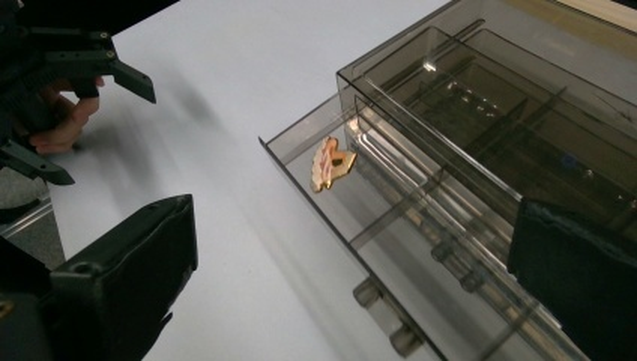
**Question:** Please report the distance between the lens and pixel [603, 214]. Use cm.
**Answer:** 21.1 cm.

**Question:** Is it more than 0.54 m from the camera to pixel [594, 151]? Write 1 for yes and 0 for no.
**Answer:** 0

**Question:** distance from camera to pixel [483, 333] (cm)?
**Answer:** 20.5 cm.

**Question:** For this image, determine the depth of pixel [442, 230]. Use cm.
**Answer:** 21.8 cm.

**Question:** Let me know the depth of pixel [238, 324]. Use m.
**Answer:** 0.236 m.

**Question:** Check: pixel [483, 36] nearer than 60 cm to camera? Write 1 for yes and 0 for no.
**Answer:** 1

